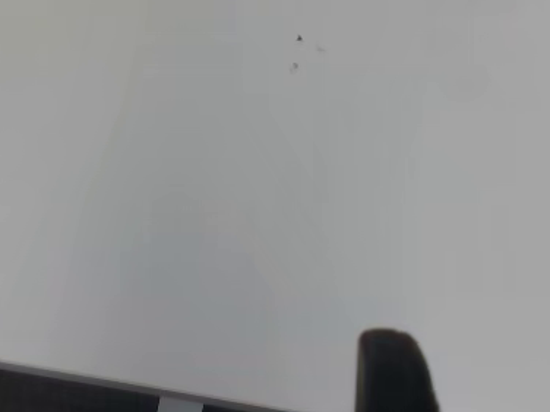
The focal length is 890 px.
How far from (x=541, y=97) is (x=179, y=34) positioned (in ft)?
0.75

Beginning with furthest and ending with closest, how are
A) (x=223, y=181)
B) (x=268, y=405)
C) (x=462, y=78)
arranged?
(x=462, y=78), (x=223, y=181), (x=268, y=405)

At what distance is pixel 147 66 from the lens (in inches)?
22.05

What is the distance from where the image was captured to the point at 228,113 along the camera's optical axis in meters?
0.55

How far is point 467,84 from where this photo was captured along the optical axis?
0.56 meters

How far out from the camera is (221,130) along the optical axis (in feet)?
1.78

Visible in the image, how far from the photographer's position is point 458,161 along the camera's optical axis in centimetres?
53.7

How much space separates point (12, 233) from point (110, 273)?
2.47 inches

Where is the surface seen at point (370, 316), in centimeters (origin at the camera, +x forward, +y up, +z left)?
(49.4, -6.1, -5.2)

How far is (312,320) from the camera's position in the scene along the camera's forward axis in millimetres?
492

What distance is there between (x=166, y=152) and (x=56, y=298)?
108 mm

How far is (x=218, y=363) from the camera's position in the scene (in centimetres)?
48.0

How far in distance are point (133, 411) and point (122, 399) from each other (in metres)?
0.03

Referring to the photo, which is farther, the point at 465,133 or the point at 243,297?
the point at 465,133

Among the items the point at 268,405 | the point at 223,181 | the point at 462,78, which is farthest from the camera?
the point at 462,78

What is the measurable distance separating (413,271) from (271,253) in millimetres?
80

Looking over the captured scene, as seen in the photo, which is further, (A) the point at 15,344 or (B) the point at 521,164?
(B) the point at 521,164

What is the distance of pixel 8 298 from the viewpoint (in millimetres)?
492

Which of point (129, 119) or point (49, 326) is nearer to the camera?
point (49, 326)

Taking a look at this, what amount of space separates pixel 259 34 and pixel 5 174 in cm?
18.2

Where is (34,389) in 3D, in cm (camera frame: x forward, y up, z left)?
(139.2, -28.6, 37.4)

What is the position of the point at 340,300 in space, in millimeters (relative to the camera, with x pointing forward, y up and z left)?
(497, -52, -36)

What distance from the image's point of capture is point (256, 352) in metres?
0.48
